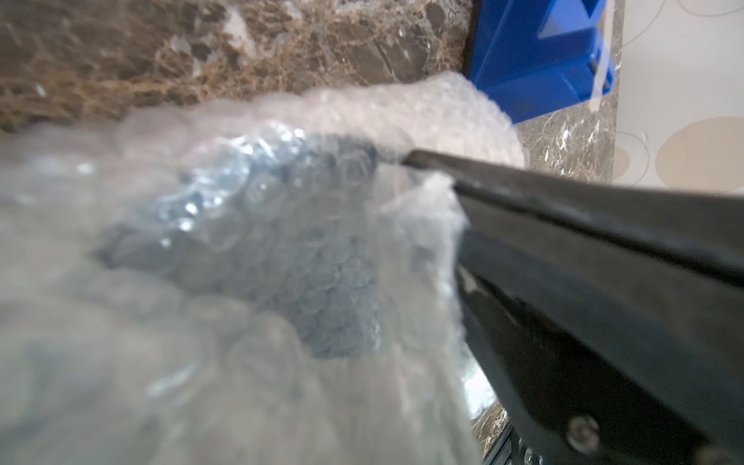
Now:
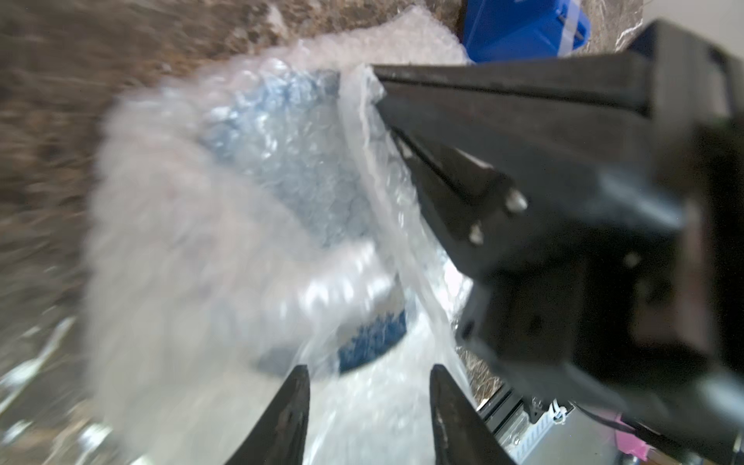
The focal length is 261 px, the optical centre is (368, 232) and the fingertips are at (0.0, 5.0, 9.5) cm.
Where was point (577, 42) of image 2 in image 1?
[602, 91]
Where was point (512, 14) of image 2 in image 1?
[533, 51]
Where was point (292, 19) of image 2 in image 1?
[262, 31]
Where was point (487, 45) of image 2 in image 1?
[500, 83]
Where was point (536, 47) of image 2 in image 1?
[558, 92]
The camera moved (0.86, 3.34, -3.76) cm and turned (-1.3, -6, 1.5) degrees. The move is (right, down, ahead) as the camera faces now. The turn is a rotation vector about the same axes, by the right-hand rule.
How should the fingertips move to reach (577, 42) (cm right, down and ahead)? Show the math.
In image 1: (602, 91)
Lens distortion: small
Corrected for the turn = (602, 91) rotated by (1.3, 6, -1.5) degrees = (656, 60)
Shift in x = 656 - 577 = 79 px
Pixels from centre = 656 - 368 = 288 px
Depth = (focal length × move right - pixels from centre × move ahead) / shift = (261 × 0.86 - 288 × (-3.76)) / 79 = (224.46 - (-1082.88)) / 79 = 1307.34 / 79 = 16.5 cm
Right of the camera ≈ 13.3 cm
Down from the camera ≈ -11.3 cm
Offset = (right, down, depth) - fingertips = (13.3, -11.3, 16.5) - (0.0, 5.0, 9.5) = (13.3, -16.3, 7.0) cm
Would the fingertips close on that exact spot? no
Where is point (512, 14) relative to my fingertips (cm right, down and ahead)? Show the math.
In image 1: (533, 51)
Lens distortion: small
Corrected for the turn = (533, 51) rotated by (1.3, 6, -1.5) degrees = (572, 23)
Shift in x = 572 - 512 = 60 px
Pixels from centre = 572 - 368 = 204 px
Depth = (focal length × move right - pixels from centre × move ahead) / shift = (261 × 0.86 - 204 × (-3.76)) / 60 = (224.46 - (-767.04)) / 60 = 991.5 / 60 = 16.5 cm
Right of the camera ≈ 9.1 cm
Down from the camera ≈ -13.0 cm
Offset = (right, down, depth) - fingertips = (9.1, -13.0, 16.5) - (0.0, 5.0, 9.5) = (9.1, -18.0, 7.0) cm
Would the fingertips close on that exact spot? no
